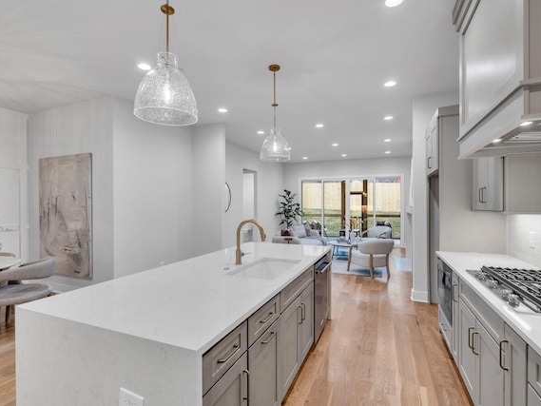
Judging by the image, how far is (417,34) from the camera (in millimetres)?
2480

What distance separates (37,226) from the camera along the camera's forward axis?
4.61 m

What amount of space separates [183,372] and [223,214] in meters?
4.28

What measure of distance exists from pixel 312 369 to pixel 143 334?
5.94ft

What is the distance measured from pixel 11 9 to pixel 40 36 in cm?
36

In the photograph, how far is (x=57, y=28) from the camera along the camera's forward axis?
241 centimetres

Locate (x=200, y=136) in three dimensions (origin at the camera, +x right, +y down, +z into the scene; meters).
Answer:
(-1.35, -1.28, 5.39)

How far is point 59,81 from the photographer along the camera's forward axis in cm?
347

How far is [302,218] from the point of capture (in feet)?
32.5

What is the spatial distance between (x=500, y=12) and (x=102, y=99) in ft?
14.4

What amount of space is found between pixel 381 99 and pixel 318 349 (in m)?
3.39

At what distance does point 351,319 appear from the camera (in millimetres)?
3438

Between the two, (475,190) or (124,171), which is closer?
(475,190)

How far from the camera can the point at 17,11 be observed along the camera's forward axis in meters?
2.21

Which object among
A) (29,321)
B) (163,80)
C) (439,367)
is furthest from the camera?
(439,367)

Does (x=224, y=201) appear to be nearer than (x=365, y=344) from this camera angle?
No

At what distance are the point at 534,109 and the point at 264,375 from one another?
172cm

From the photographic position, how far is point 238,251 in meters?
2.30

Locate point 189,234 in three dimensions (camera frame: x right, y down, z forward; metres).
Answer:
(-1.52, 0.59, 5.30)

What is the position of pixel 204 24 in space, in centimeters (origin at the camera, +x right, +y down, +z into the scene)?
(-55, -149, 235)

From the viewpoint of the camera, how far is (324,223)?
9.71m

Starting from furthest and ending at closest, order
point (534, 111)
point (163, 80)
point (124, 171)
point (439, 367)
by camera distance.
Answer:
point (124, 171) → point (439, 367) → point (163, 80) → point (534, 111)
